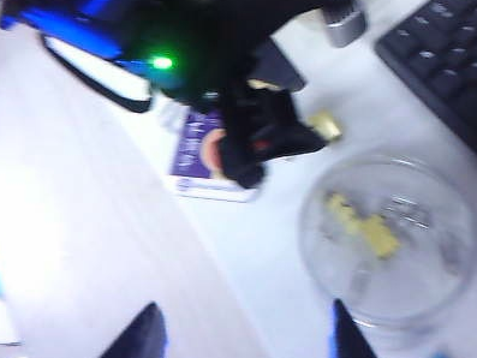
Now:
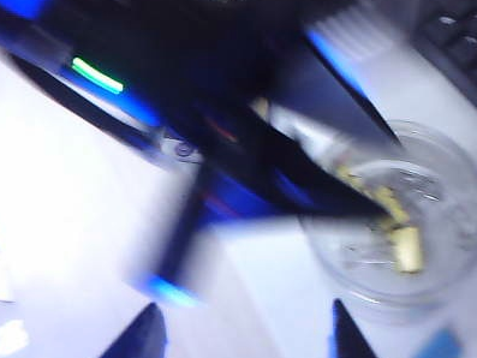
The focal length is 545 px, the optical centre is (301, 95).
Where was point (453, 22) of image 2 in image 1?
[433, 56]
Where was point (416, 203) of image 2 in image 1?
[406, 231]
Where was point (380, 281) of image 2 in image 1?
[375, 309]
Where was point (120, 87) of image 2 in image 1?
moved
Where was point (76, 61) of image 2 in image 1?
moved
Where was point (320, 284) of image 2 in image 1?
[317, 314]
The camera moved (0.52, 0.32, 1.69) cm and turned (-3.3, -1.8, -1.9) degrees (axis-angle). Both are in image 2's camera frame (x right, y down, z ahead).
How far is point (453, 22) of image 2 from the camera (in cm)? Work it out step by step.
In image 1: (433, 56)
Lens distortion: small
Corrected for the turn = (433, 56) rotated by (3.3, 1.8, 1.9) degrees = (454, 29)
Parallax in y = 29 - 22 = 7 px, too small to triangulate
Estimated depth ≈ 39.4 cm
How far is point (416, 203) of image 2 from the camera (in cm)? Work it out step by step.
In image 1: (406, 231)
Lens distortion: small
Corrected for the turn = (406, 231) rotated by (3.3, 1.8, 1.9) degrees = (418, 202)
Parallax in x = 418 - 416 = 2 px, too small to triangulate
Estimated depth ≈ 34.8 cm
